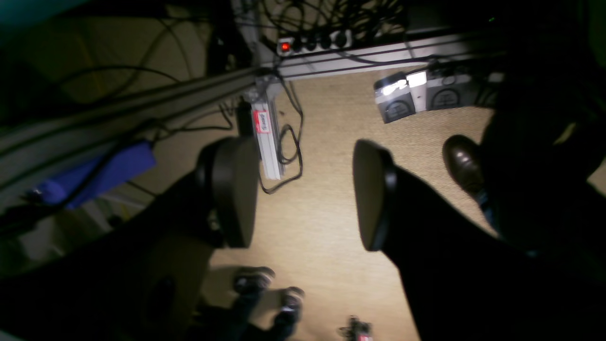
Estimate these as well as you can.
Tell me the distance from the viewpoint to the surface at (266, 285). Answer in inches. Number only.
49
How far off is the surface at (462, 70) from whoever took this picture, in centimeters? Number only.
65
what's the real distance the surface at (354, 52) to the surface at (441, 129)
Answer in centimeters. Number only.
35
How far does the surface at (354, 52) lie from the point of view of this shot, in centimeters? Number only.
69
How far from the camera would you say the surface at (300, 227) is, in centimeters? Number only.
108
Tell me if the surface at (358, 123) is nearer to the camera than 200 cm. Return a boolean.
true
